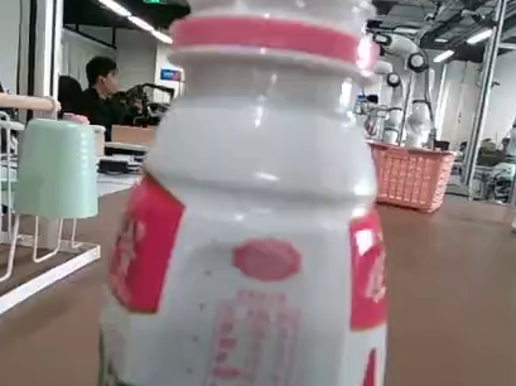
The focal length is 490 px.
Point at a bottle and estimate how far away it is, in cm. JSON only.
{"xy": [245, 314], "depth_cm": 8.3}
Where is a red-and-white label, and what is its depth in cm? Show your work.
Location: (153, 216)
Edge pixels: (128, 307), (160, 185)
Apparent span = √((160 - 128)² + (307 - 185)²) = 126 px
Real span ≈ 2.2 cm
Depth = focal length · real span / apparent span = 490 · 2.2 / 126 = 8.6 cm
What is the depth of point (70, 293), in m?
0.472
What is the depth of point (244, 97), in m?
0.087
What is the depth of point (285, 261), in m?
0.083
